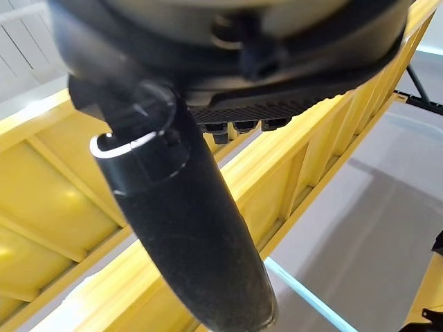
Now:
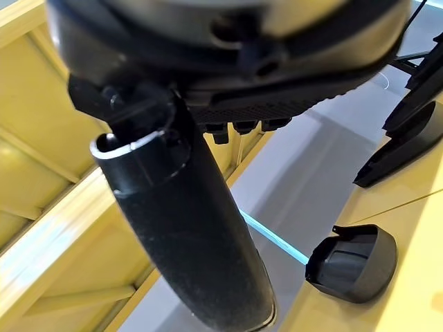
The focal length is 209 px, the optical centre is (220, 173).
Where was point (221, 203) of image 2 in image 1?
on the gripper
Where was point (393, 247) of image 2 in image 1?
out of view
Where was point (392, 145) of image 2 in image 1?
out of view
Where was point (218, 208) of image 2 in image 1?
on the gripper
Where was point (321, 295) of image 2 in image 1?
out of view
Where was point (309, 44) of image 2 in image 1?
on the gripper
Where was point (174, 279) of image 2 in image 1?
on the gripper
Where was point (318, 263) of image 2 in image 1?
out of view
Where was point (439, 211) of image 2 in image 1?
out of view
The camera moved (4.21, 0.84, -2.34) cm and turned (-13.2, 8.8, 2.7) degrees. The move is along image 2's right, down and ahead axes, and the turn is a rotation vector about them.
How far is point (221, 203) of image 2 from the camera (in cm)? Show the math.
In image 1: it moves with the camera, so can't triangulate
Depth ≈ 6.7 cm
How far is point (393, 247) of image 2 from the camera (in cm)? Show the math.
In image 1: out of view, so can't triangulate
Depth ≈ 32.3 cm
